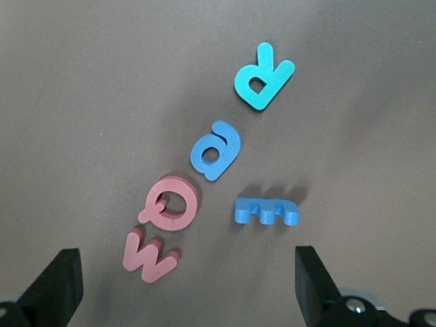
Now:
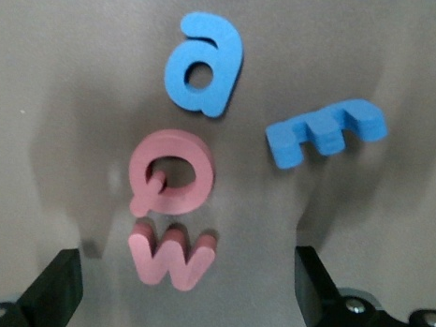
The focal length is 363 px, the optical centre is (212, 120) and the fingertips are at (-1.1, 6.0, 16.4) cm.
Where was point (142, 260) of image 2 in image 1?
[130, 252]
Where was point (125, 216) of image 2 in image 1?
[131, 220]
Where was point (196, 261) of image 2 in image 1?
[163, 265]
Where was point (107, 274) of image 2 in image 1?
[108, 256]
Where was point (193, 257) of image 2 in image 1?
[162, 261]
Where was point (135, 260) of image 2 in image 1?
[125, 250]
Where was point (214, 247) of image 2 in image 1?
[177, 260]
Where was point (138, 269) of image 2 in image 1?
[124, 256]
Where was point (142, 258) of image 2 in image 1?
[131, 250]
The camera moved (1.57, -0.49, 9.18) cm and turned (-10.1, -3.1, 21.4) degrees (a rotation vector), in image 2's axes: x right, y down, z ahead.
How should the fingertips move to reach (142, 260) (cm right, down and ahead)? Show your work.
Same point in image 1: (130, 252)
Lens distortion: small
Corrected for the turn = (130, 252) rotated by (10.1, 3.1, -21.4) degrees = (193, 200)
Shift in y = 200 - 260 = -60 px
Pixels from centre = 200 - 120 = 80 px
Depth = (focal length × move down - pixels from centre × move ahead) / shift = (363 × (-0.49) - 80 × 9.18) / (-60) = (-177.87 - 734.4) / (-60) = -912.27 / (-60) = 15.2 cm
Right of the camera = (x - centre x) × depth / focal length = (142 - 212) × 15.2 / 363 = -2.9 cm
Down from the camera = (y - centre y) × depth / focal length = (260 - 120) × 15.2 / 363 = 5.9 cm
From the fingertips = (right, down, depth) - fingertips = (-2.9, 5.9, 15.2) - (-1.1, 6.0, 16.4) = (-1.8, -0.1, -1.2) cm
Is that point where the fingertips would close? yes
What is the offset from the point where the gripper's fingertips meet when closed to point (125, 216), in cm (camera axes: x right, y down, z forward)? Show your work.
Same point in image 1: (131, 220)
Lens distortion: small
Corrected for the turn = (131, 220) rotated by (10.1, 3.1, -21.4) degrees = (182, 172)
Shift in x = 182 - 125 = 57 px
Pixels from centre = 182 - 212 = -30 px
Depth = (focal length × move right - pixels from centre × move ahead) / shift = (363 × 1.57 - (-30) × 9.18) / 57 = (569.91 - (-275.4)) / 57 = 845.31 / 57 = 14.8 cm
Right of the camera = (x - centre x) × depth / focal length = (125 - 212) × 14.8 / 363 = -3.5 cm
Down from the camera = (y - centre y) × depth / focal length = (216 - 120) × 14.8 / 363 = 3.9 cm
From the fingertips = (right, down, depth) - fingertips = (-3.5, 3.9, 14.8) - (-1.1, 6.0, 16.4) = (-2.4, -2.1, -1.6) cm
Is that point where the fingertips would close? no
